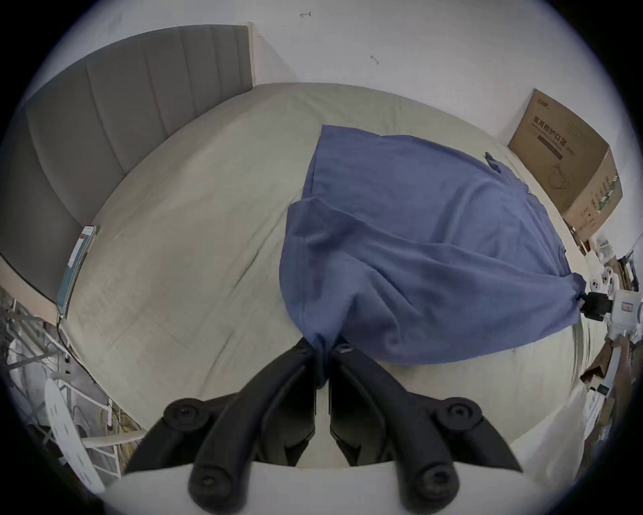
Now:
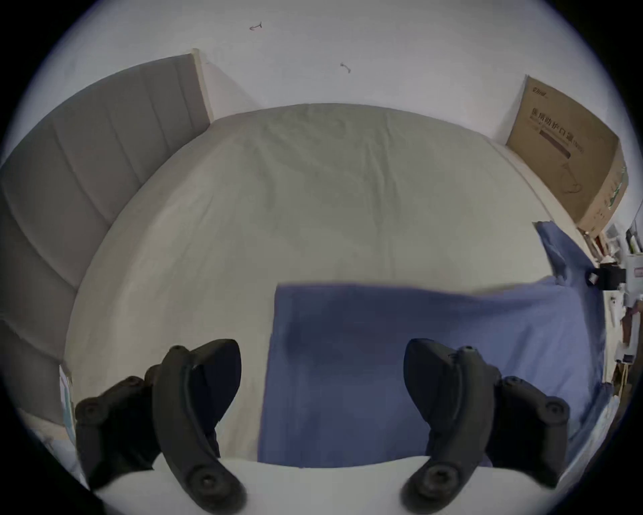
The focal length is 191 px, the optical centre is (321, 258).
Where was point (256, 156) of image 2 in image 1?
[308, 105]
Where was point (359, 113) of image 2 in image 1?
[381, 96]
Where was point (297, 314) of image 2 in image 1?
[346, 156]
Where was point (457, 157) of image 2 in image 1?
[451, 133]
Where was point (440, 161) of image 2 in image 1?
[436, 131]
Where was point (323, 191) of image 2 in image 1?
[357, 124]
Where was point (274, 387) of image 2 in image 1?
[333, 177]
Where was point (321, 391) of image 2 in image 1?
[361, 182]
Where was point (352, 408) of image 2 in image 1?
[379, 192]
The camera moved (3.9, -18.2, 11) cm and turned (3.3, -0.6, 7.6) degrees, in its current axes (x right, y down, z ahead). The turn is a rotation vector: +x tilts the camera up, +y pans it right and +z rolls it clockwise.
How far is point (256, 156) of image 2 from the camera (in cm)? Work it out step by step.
In image 1: (308, 105)
Lens distortion: too large to triangulate
Depth by eye: about 31.4 cm
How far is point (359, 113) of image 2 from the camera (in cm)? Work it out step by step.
In image 1: (381, 96)
Lens distortion: too large to triangulate
Depth by eye: about 49.7 cm
